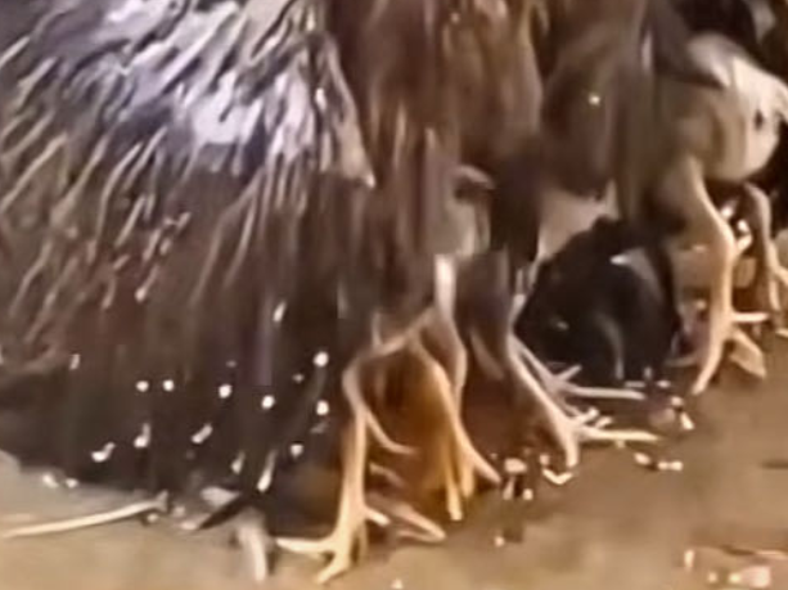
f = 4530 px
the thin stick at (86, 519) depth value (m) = 1.24
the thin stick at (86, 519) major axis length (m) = 0.04
